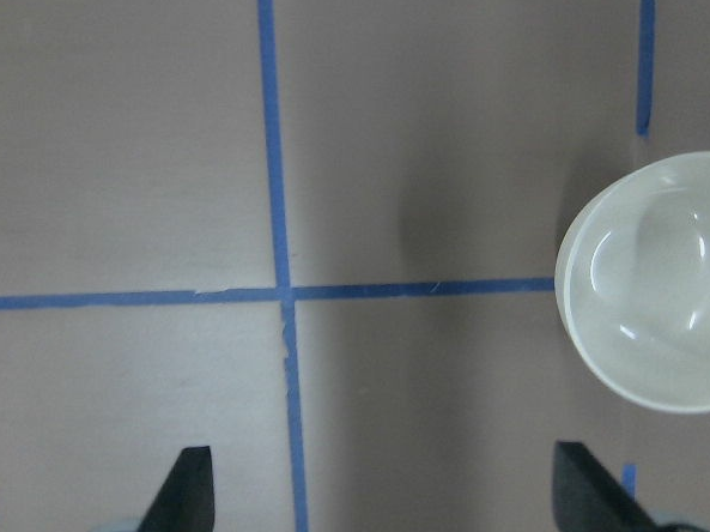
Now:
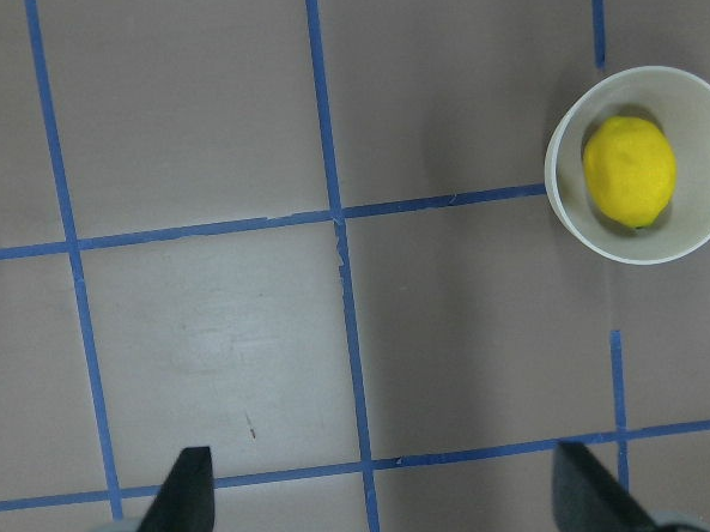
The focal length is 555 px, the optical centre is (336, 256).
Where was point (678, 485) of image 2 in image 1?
out of view
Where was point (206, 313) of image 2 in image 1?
[114, 400]
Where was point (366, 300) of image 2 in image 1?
[315, 401]
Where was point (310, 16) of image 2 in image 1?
[267, 37]
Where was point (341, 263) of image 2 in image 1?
[287, 353]
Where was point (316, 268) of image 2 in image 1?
[254, 358]
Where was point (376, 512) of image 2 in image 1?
out of view
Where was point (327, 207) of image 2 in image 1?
[273, 285]
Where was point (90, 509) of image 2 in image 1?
out of view
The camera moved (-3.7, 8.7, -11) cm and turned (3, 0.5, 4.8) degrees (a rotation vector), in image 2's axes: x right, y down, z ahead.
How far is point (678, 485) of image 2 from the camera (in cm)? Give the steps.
Match in image 1: out of view, so can't triangulate
Depth by eye: about 52.8 cm
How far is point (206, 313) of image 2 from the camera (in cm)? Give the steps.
Match in image 1: (114, 400)
Lens distortion: small
Without the rotation = (114, 400) rotated by (-3, -0.5, -4.8) degrees = (119, 451)
Parallax in y = 451 - 313 = 138 px
Pixels from centre = 451 - 256 = 195 px
Depth = (focal length * move down - pixels from centre * move ahead) / parallax = (555 * 8.7 - 195 * (-11)) / 138 = (4828.5 - (-2145)) / 138 = 6973.5 / 138 = 50.5 cm
